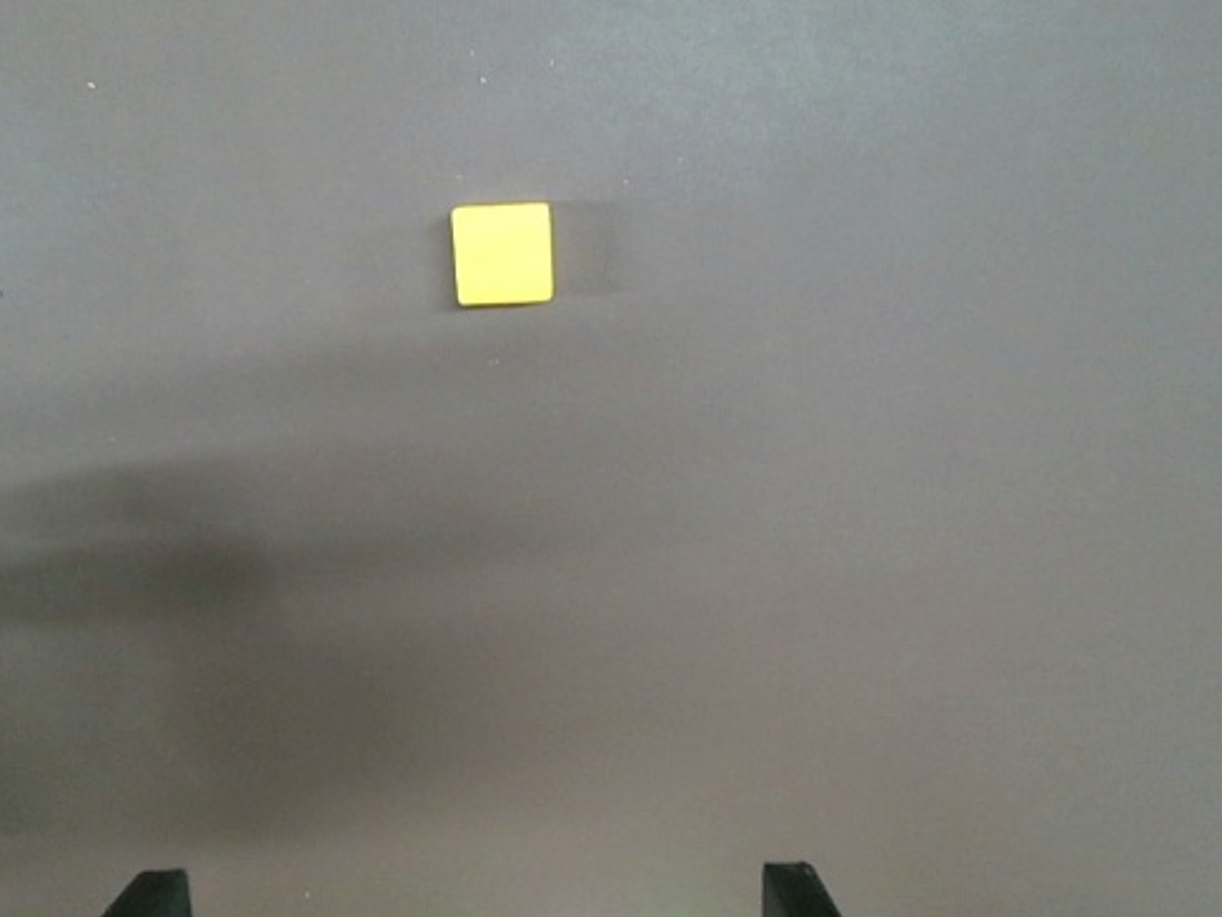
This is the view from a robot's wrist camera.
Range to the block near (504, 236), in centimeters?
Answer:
49.0 centimeters
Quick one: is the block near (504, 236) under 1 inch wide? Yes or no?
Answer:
no
